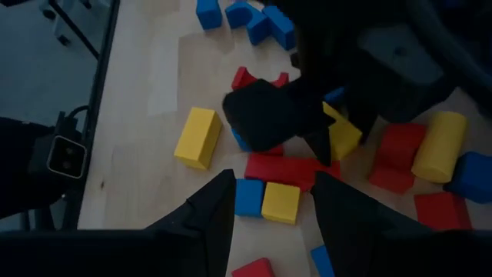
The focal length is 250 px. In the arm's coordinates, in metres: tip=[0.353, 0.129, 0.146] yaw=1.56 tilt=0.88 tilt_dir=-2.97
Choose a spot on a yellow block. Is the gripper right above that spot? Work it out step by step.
Yellow block: pixel (280, 202)
Spot straight below the gripper: (292, 231)
Gap right in the image ≈ -0.007 m
Gap up in the image ≈ 0.020 m
Image right, in the arm's axes = (cos(yaw), sin(yaw)) = (cos(1.56), sin(1.56)) = (0.011, 1.000)
Image up, in the arm's axes = (-sin(yaw), cos(yaw)) = (-1.000, 0.011)
Move = gap right × image right + gap up × image up = -0.007 × (0.011, 1.000) + 0.020 × (-1.000, 0.011) = (-0.020, -0.007) m
New position = tip + move = (0.353, 0.129) + (-0.020, -0.007) = (0.333, 0.122) m
Length of the move = √((-0.020)² + (-0.007)²) = 0.021 m
Lined up (within 0.02 m)? 0.021 ≥ 0.02, so no
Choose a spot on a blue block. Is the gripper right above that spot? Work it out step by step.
Blue block: pixel (248, 195)
Spot straight below the gripper: (292, 231)
Gap right in the image ≈ -0.035 m
Gap up in the image ≈ 0.028 m
Image right, in the arm's axes = (cos(yaw), sin(yaw)) = (cos(1.56), sin(1.56)) = (0.011, 1.000)
Image up, in the arm's axes = (-sin(yaw), cos(yaw)) = (-1.000, 0.011)
Move = gap right × image right + gap up × image up = -0.035 × (0.011, 1.000) + 0.028 × (-1.000, 0.011) = (-0.028, -0.035) m
New position = tip + move = (0.353, 0.129) + (-0.028, -0.035) = (0.325, 0.094) m
Length of the move = √((-0.028)² + (-0.035)²) = 0.045 m
Lined up (within 0.02 m)? 0.045 ≥ 0.02, so no
